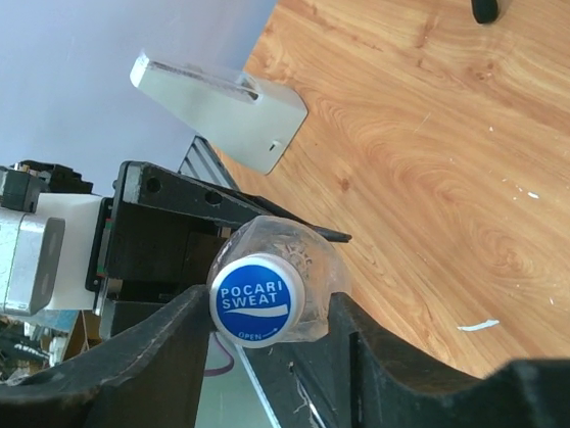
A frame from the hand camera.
Operator: What 3D move in camera directions (left/right, up/down, forward/back) takes the bottle located at <279, 270> to the position of the cap located at <258, 286>? Give it in cm. Use signs: + is right and down and forward. Answer in JSON.
Robot: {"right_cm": -0.6, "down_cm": 0.5, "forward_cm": 0.1}
Operator: Is the cap located at <258, 286> wider than what fits between fingers that open to 5 cm? Answer in JSON.
Robot: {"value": false}
